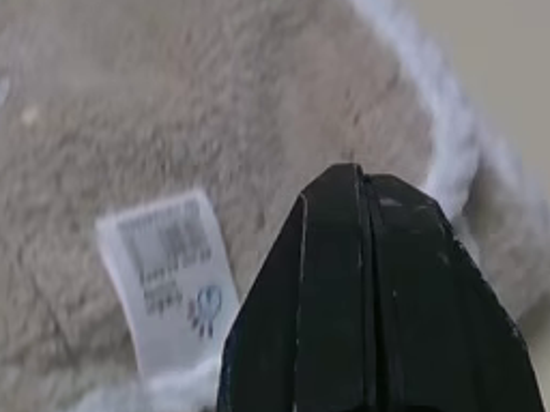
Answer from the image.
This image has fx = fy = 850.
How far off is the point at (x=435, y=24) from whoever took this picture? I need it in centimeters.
29.4
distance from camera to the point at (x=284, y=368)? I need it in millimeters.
86
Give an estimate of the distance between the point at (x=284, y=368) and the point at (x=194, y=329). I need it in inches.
3.6
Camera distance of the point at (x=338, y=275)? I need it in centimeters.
9.6
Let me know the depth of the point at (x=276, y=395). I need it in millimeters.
83
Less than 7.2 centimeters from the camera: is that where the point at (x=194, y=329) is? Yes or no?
no
